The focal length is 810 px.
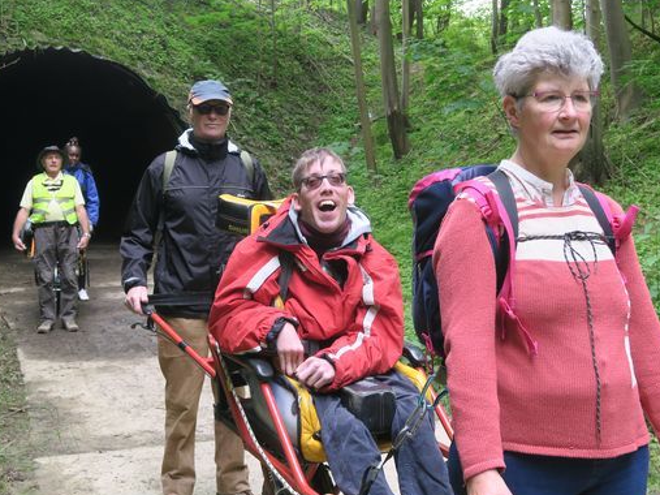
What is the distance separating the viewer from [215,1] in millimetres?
20072

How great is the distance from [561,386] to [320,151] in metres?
2.10

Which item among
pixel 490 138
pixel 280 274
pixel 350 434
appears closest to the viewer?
pixel 350 434

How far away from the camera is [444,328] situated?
73.0 inches

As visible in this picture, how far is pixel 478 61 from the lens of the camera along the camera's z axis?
730 inches

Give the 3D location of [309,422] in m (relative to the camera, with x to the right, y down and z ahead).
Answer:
(-0.08, 0.66, 3.07)

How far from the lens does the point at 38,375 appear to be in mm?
7318

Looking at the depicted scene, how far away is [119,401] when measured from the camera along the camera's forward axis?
6677mm

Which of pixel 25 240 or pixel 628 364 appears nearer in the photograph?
pixel 628 364

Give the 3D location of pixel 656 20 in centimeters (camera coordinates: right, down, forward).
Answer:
(557, -387, 1379)

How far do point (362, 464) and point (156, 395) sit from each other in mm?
4335

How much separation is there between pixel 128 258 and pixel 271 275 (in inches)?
53.7

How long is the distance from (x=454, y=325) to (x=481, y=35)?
24595mm

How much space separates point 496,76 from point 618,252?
1.73 feet

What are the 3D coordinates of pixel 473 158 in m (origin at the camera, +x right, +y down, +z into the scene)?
(2.33, -1.45, 13.20)

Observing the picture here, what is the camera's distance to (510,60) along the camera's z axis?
75.1 inches

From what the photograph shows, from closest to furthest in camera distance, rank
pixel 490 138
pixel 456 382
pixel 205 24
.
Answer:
pixel 456 382 → pixel 490 138 → pixel 205 24

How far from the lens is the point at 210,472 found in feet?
17.3

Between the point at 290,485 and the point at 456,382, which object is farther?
the point at 290,485

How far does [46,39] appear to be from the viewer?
1362cm

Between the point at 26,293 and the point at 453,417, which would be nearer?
the point at 453,417

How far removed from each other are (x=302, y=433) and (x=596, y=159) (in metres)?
7.01

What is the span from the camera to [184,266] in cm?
457
